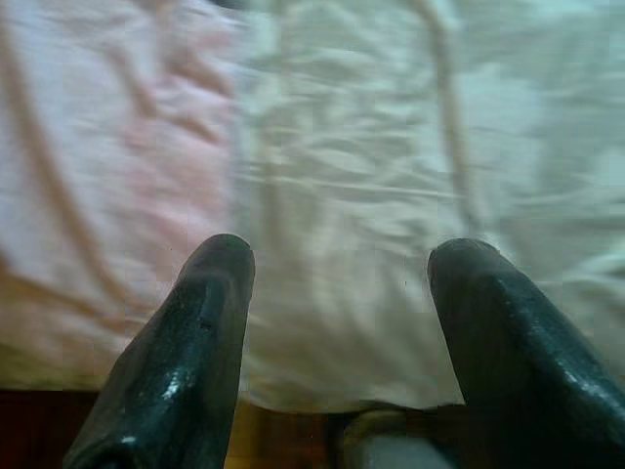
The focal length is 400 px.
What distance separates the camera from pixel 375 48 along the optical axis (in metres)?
0.296

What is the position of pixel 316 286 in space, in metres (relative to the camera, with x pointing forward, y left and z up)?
(0.258, -0.004, -0.036)

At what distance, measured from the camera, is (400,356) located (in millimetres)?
260

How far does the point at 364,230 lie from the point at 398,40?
0.152 meters

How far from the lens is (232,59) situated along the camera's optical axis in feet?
0.932

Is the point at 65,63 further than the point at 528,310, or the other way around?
the point at 65,63

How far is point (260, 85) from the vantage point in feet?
0.963

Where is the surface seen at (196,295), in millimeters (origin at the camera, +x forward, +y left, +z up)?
(68, 20, -11)

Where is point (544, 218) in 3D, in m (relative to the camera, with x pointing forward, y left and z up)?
(0.259, -0.156, 0.010)

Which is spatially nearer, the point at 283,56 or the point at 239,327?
the point at 239,327

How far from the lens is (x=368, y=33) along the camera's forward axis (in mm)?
299

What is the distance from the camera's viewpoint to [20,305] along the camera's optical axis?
25.1cm

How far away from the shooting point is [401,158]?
0.895 feet

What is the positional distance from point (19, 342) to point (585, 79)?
440mm

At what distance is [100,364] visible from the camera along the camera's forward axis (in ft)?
0.836

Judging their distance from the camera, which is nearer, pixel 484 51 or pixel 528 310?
pixel 528 310

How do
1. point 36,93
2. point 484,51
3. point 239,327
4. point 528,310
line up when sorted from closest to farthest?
point 528,310, point 239,327, point 36,93, point 484,51

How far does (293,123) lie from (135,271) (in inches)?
5.76

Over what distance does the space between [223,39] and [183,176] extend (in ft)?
0.359

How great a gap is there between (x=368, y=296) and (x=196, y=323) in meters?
0.203

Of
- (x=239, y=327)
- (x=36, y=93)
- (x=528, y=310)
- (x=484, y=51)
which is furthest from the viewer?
(x=484, y=51)

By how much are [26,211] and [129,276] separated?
7.6cm

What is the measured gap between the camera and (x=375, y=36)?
0.979 feet
